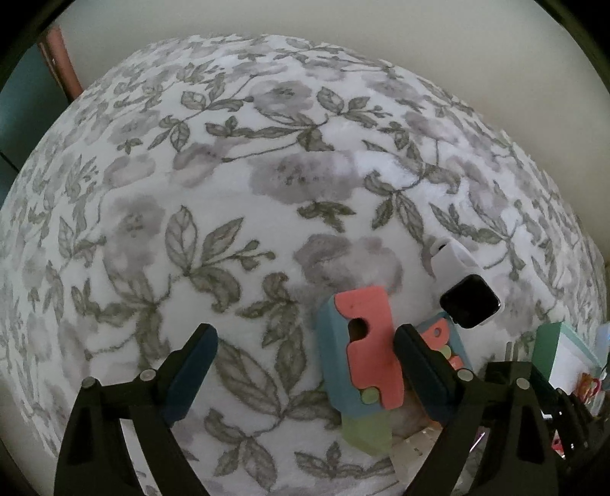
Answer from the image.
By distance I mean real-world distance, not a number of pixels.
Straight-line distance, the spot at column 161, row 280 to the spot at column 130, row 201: 0.074 m.
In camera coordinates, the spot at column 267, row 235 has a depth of 0.145 m.
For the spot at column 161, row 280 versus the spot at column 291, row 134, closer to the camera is the spot at column 161, row 280.
